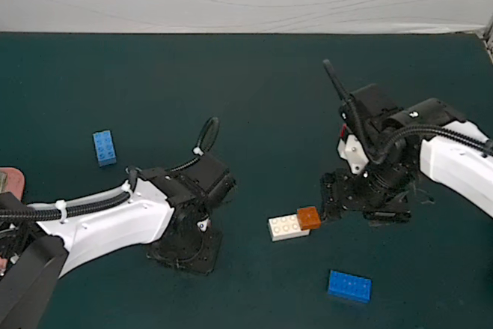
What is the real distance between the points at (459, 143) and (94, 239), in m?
0.39
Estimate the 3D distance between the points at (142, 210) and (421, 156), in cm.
31.5
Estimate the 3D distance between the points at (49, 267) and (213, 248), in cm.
38.2
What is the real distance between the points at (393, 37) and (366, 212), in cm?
61.6
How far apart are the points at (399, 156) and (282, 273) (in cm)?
36.7
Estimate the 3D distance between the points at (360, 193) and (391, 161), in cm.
12.5
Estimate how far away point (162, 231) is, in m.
0.64
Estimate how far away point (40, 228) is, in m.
0.50
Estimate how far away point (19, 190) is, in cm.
97.7
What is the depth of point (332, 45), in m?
1.27
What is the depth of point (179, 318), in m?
0.85
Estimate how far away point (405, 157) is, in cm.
63.1
